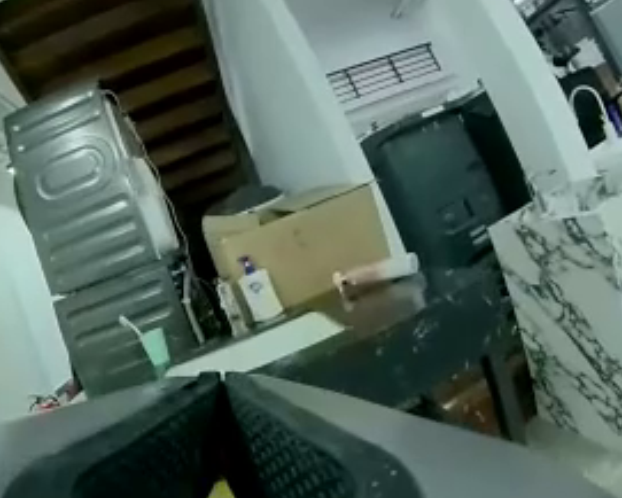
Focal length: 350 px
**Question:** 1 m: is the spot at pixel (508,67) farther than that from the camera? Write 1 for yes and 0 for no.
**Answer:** 1

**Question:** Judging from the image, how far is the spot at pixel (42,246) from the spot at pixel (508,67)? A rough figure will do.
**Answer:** ~2.1 m

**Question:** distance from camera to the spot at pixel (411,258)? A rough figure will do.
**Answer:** ~0.9 m

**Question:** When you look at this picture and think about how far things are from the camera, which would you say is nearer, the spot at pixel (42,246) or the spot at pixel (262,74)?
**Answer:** the spot at pixel (42,246)

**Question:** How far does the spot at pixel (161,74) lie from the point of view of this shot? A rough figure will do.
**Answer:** ~2.0 m

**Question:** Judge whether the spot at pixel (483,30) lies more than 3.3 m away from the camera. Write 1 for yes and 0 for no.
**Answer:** 0

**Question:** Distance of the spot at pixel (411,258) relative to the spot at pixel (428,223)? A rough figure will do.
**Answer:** ~0.7 m

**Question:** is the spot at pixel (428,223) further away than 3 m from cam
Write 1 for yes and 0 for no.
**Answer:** 0

